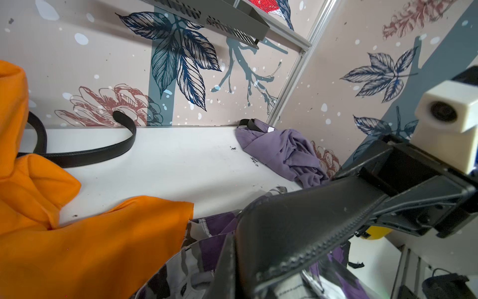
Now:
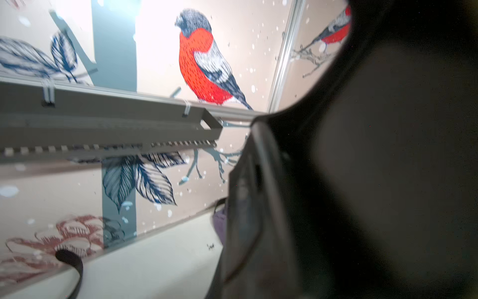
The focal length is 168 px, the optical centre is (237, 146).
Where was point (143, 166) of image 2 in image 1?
[185, 58]
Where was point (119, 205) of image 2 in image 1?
[161, 91]
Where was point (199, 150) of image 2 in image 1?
[235, 62]
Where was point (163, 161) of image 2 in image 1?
[202, 61]
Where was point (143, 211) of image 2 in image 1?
[179, 105]
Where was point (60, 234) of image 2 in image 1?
[116, 98]
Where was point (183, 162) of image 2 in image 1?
[218, 69]
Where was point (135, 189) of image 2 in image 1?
[176, 80]
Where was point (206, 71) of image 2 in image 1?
out of view
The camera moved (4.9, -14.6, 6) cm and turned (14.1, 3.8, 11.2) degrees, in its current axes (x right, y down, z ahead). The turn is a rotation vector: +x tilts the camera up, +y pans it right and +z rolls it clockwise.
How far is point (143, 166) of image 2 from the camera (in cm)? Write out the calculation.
Match in image 1: (185, 58)
Lens distortion: small, but non-square pixels can throw off triangulation
Depth ~ 52.6 cm
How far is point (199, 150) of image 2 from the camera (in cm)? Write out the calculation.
Match in image 1: (235, 62)
Lens distortion: small, but non-square pixels can throw off triangulation
Depth ~ 65.6 cm
